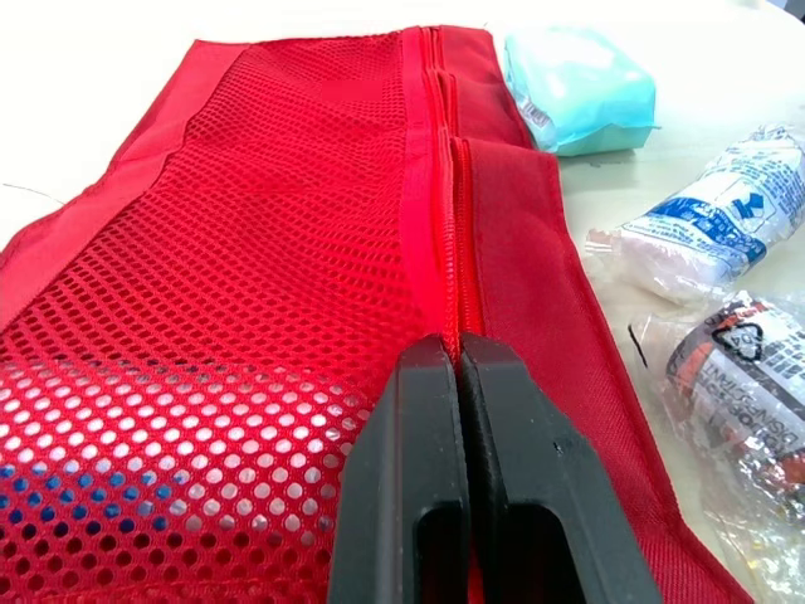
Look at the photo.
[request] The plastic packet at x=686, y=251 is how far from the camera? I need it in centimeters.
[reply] about 14.6 centimeters
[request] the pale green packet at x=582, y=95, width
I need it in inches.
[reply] about 2.3 inches
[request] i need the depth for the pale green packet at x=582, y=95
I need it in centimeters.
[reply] about 18.6 centimeters
